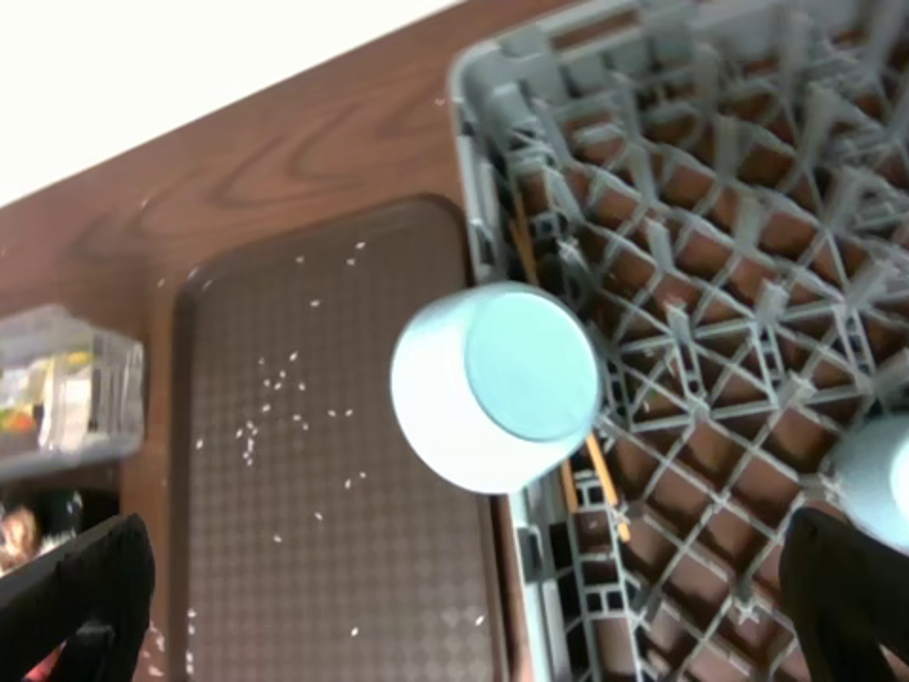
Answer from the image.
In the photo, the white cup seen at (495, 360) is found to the right of the gripper.
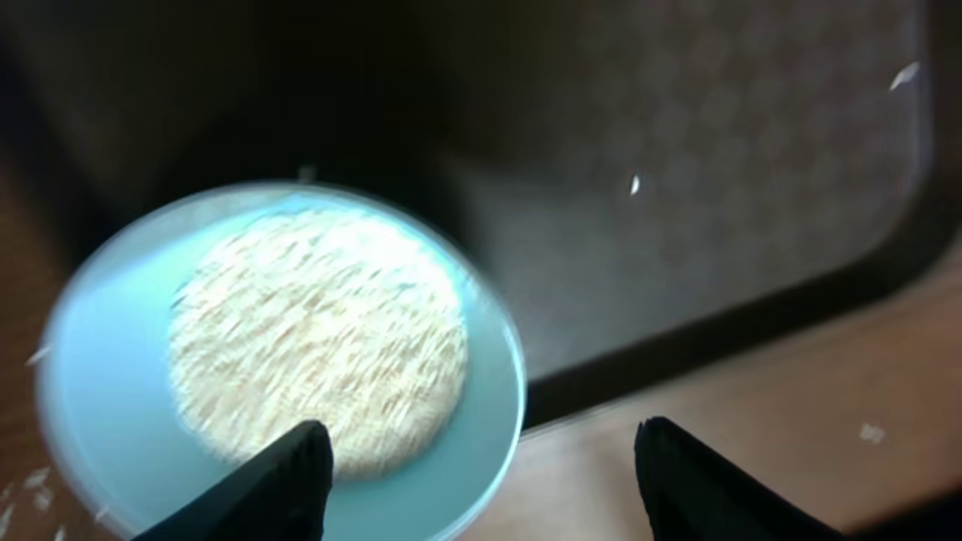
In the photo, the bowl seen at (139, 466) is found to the left of the gripper.
